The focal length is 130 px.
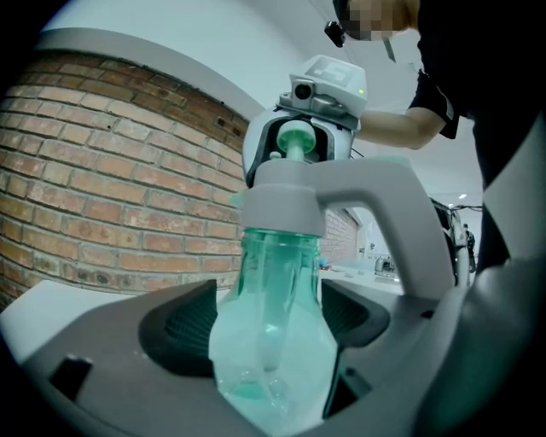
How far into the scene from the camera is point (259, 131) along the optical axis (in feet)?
0.378

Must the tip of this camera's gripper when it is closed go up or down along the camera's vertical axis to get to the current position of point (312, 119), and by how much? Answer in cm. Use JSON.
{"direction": "up", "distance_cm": 16.2}

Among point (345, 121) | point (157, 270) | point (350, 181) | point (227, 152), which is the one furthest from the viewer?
point (227, 152)

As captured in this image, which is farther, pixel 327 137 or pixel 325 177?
pixel 327 137

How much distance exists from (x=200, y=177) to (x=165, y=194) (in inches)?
4.71

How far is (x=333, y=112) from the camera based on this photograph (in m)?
0.112

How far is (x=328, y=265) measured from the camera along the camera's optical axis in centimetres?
98.6

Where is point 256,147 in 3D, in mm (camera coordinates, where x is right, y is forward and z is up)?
(-14, 111, 66)

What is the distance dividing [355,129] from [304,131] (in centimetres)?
7.7

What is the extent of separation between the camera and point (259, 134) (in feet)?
0.374

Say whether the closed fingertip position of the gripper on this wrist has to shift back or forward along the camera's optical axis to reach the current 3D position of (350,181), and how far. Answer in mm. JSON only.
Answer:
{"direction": "back", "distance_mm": 50}

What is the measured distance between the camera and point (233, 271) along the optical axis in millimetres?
449

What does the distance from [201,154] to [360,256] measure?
7.429 feet

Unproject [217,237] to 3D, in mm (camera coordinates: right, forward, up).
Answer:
(-179, 415, -66)

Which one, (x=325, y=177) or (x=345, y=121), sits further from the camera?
(x=345, y=121)

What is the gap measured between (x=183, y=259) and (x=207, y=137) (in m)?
0.409

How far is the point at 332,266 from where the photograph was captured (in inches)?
37.80

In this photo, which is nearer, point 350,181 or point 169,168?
point 350,181

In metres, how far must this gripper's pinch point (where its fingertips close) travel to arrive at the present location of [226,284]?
0.405

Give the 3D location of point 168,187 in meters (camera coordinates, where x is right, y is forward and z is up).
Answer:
(-0.291, 0.305, 0.088)

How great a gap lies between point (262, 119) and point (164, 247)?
385 mm

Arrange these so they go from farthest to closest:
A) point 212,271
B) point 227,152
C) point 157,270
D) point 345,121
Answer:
point 227,152
point 212,271
point 157,270
point 345,121

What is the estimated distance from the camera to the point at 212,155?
0.400 meters

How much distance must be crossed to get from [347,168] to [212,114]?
55.5 centimetres

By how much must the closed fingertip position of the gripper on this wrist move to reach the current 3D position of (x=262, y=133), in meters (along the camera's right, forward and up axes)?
(-0.017, 0.005, 0.138)

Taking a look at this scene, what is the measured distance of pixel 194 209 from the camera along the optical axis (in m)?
0.361

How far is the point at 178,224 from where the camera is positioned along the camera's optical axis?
32.7 cm
